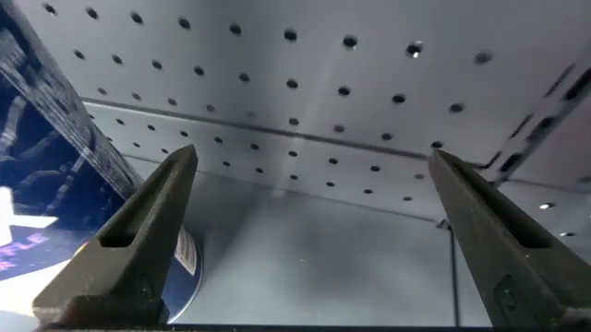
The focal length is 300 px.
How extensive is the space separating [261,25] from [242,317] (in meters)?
0.15

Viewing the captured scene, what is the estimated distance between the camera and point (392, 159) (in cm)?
16.3

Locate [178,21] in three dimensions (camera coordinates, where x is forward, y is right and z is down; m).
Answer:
(0.142, -0.055, -0.069)

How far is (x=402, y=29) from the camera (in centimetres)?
11.9

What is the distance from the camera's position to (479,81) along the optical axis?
0.12m

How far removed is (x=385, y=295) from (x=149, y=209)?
140 mm

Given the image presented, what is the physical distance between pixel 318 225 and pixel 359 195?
3.4 centimetres

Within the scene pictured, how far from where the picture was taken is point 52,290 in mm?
62

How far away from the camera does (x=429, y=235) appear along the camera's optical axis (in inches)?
7.52

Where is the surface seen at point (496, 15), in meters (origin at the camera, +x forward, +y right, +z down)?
(0.106, 0.072, -0.054)

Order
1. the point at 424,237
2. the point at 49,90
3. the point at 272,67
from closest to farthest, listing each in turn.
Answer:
1. the point at 49,90
2. the point at 272,67
3. the point at 424,237

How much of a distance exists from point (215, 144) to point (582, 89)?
0.18 m

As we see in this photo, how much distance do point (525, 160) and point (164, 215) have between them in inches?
6.21

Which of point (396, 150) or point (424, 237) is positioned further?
point (424, 237)

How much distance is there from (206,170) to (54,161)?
13.2cm

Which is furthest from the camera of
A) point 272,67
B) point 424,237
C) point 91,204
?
point 424,237

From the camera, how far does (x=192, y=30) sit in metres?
0.14

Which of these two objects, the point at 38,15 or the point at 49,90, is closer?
the point at 49,90

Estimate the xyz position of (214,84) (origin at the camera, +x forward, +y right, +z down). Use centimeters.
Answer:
(16.4, -4.3, -4.4)

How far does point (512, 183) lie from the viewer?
0.15 metres

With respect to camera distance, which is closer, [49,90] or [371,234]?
[49,90]

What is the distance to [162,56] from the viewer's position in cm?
16.0

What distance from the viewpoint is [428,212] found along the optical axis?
18.8cm
